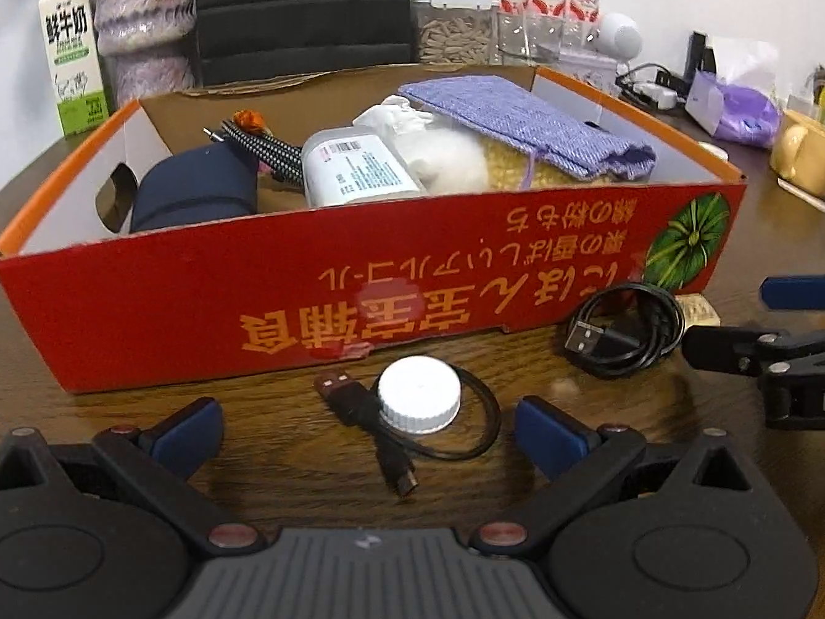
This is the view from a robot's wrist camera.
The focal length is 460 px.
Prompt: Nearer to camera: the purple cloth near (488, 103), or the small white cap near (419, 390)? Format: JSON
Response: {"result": "small white cap"}

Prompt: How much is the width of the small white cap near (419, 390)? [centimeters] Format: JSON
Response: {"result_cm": 2.8}

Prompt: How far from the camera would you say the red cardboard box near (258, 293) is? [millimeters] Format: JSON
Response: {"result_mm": 149}

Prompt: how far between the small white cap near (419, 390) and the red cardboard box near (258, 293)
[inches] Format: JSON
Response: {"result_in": 2.6}

